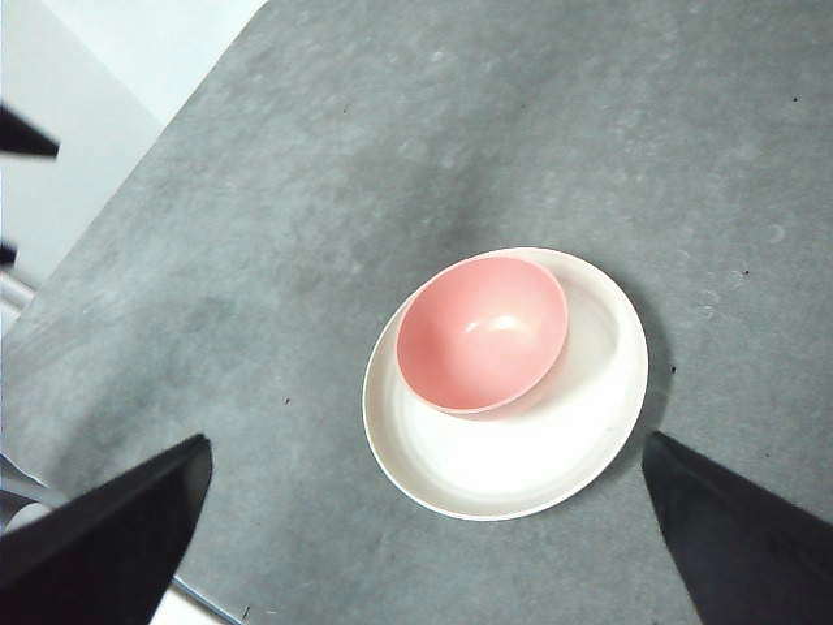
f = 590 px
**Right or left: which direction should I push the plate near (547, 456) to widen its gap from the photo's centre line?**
right

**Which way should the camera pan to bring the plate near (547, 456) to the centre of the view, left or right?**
right

